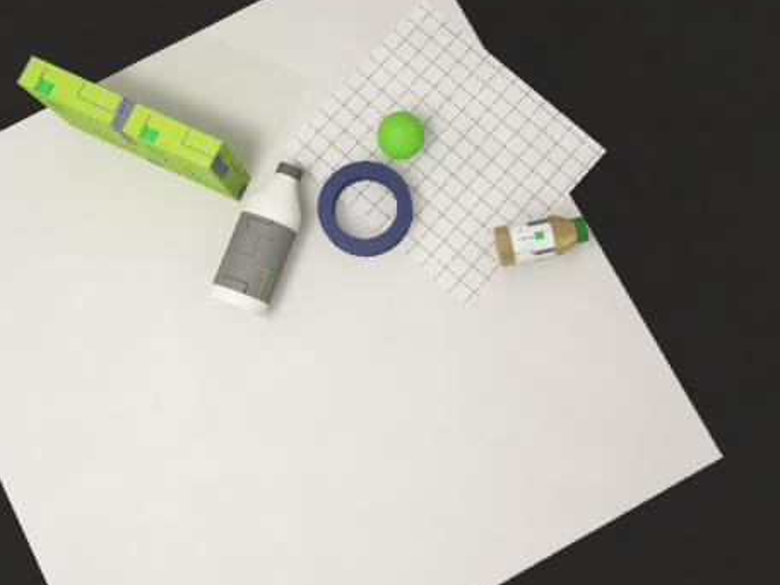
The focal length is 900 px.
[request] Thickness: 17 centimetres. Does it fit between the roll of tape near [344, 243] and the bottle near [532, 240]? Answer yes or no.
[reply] No
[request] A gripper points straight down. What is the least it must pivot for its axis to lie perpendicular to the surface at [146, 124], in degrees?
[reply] Around 0 deg
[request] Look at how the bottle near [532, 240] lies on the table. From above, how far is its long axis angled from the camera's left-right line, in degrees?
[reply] Around 12 deg
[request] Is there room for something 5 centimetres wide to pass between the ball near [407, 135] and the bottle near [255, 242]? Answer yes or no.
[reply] Yes
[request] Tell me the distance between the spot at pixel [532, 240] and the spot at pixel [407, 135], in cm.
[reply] Around 19 centimetres
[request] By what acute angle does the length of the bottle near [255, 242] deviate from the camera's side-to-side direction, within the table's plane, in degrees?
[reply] Around 70 deg
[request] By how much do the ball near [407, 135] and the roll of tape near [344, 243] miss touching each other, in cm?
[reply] Around 1 centimetre
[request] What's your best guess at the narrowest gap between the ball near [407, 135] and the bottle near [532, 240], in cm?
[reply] Around 13 centimetres
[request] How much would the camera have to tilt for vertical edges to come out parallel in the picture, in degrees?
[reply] Around 82 deg
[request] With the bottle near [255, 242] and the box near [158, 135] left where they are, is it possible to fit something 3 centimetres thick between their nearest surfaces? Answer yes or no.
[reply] No
